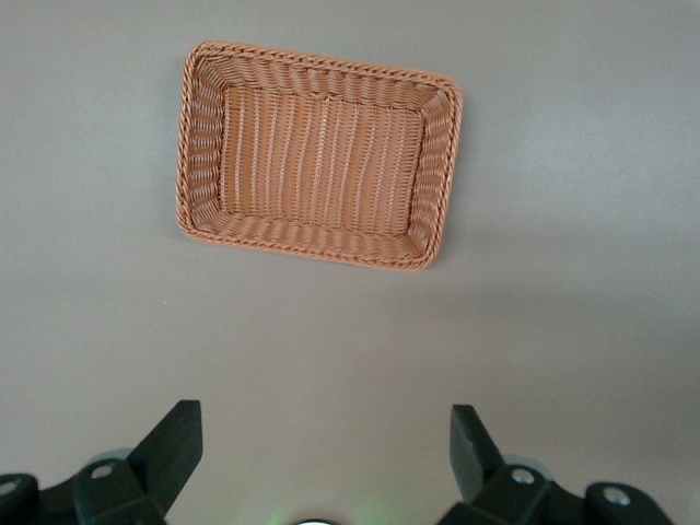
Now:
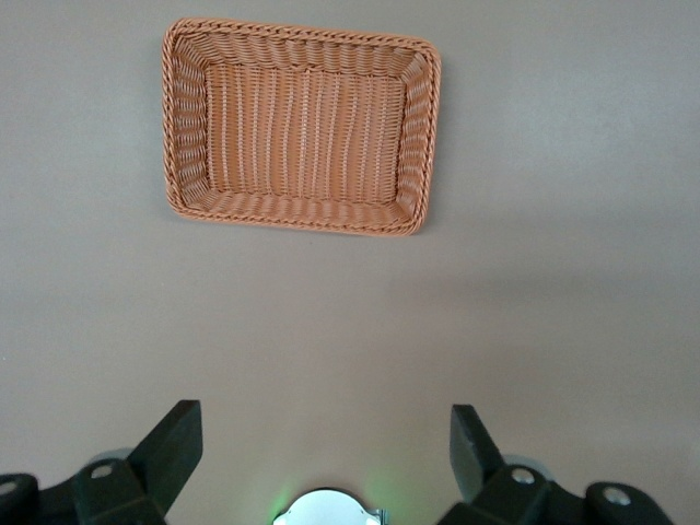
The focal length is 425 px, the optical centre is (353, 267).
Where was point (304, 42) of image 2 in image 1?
[327, 71]
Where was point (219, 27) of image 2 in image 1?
[242, 52]
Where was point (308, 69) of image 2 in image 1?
[328, 97]
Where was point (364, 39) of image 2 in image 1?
[387, 73]
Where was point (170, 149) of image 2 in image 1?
[183, 169]
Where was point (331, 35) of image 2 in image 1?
[355, 67]
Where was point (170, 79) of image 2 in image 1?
[188, 99]
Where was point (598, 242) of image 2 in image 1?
[609, 286]
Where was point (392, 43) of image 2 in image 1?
[415, 78]
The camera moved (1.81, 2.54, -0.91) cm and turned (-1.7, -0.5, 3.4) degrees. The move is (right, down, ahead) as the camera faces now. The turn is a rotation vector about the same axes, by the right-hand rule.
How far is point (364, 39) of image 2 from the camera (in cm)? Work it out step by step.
Same point in image 1: (387, 73)
Lens distortion: small
Corrected for the turn = (387, 73) rotated by (1.7, 0.5, -3.4) degrees = (379, 56)
Disparity in y = 56 − 39 = 17 px
Pixels from centre = 56 − 267 = -211 px
Depth = (focal length × move down − pixels from centre × move ahead) ÷ disparity = (425 × 2.54 − (-211) × (-0.91)) ÷ 17 = (1079.5 − 192.01) ÷ 17 = 887.49 ÷ 17 = 52.2 cm
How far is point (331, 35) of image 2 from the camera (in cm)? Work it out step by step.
Same point in image 1: (355, 67)
Lens distortion: small
Corrected for the turn = (355, 67) rotated by (1.7, 0.5, -3.4) degrees = (346, 52)
Disparity in y = 52 − 35 = 17 px
Pixels from centre = 52 − 267 = -215 px
Depth = (focal length × move down − pixels from centre × move ahead) ÷ disparity = (425 × 2.54 − (-215) × (-0.91)) ÷ 17 = (1079.5 − 195.65) ÷ 17 = 883.85 ÷ 17 = 52.0 cm
